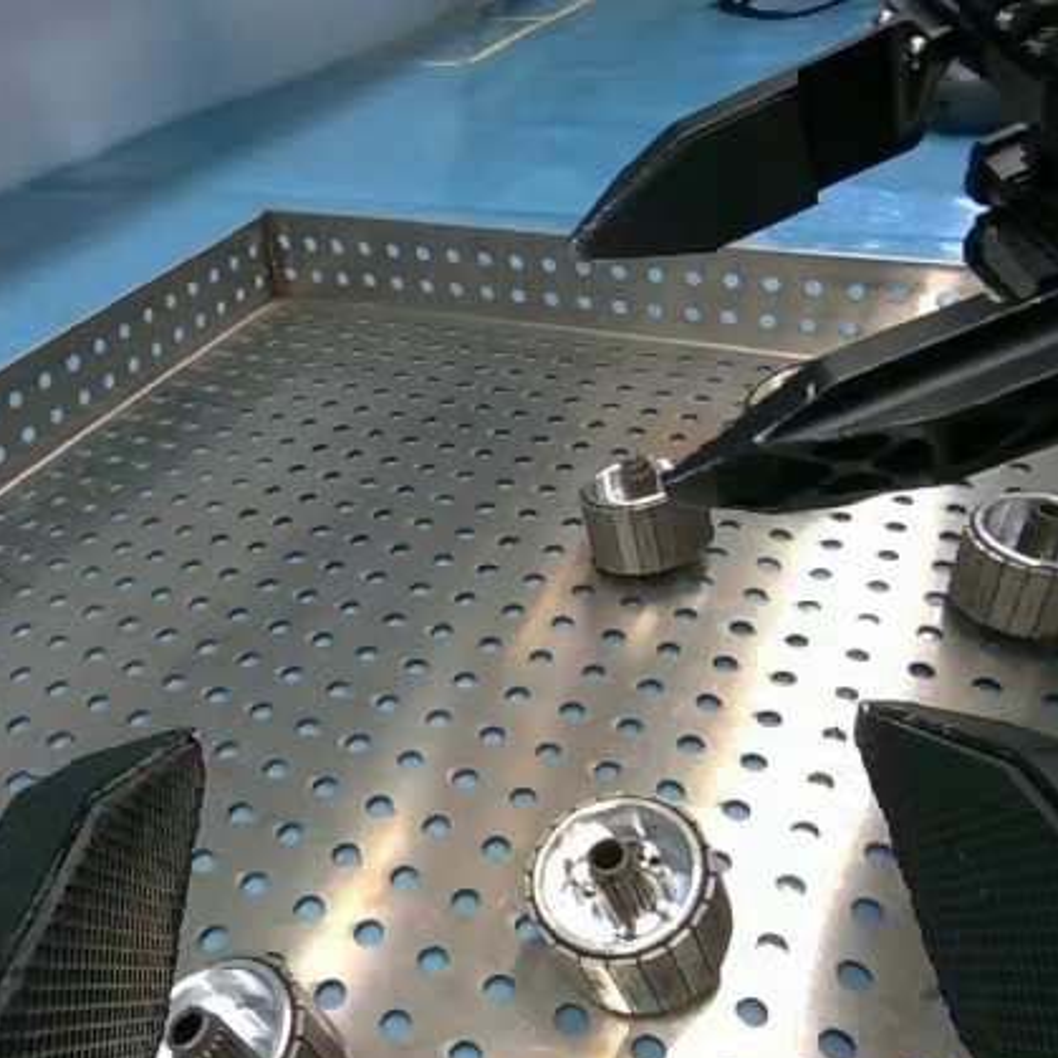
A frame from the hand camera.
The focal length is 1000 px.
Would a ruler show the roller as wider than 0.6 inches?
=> yes
